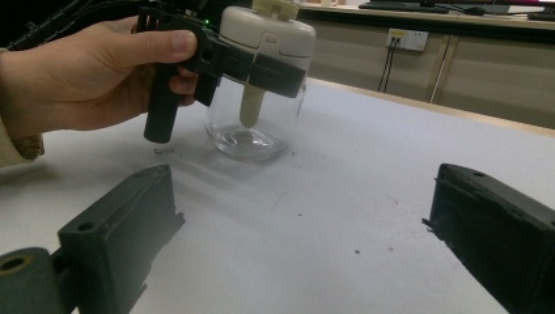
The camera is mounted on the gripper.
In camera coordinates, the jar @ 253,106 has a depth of 9 inches.
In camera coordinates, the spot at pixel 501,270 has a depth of 3 inches.
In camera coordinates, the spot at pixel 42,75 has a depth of 7 inches.
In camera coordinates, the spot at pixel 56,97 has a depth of 8 inches.
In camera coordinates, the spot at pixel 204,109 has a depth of 15 inches.
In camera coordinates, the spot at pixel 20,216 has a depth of 8 inches.
